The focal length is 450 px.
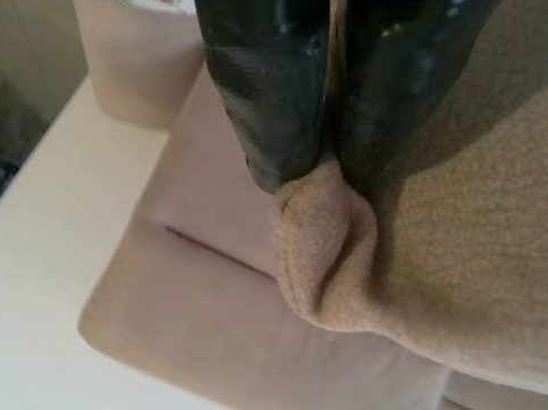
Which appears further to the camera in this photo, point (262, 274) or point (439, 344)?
point (262, 274)

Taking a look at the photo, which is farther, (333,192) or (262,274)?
(262,274)

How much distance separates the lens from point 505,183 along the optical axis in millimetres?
79

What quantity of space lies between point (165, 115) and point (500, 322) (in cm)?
85.6

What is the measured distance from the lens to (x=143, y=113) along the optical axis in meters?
0.88

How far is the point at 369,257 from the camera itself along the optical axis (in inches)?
3.35

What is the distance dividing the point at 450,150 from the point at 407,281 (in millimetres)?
26

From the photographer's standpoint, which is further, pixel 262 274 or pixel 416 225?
pixel 262 274

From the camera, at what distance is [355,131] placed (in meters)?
0.07

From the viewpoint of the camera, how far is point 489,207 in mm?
80

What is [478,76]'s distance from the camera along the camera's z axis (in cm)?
8.5

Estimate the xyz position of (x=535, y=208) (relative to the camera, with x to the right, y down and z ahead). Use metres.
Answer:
(0.044, 0.001, 0.076)

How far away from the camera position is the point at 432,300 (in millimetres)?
80

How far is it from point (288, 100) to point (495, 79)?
0.143 ft

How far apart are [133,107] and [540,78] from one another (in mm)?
868

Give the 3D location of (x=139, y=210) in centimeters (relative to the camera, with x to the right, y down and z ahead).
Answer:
(-21.3, 0.9, 72.0)

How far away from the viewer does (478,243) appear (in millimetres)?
79

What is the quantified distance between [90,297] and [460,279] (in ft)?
2.27

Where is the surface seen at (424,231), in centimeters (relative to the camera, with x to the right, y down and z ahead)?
(2.8, 0.5, 8.4)

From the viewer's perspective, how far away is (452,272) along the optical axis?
0.261 ft

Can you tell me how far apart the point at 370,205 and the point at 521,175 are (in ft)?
0.09
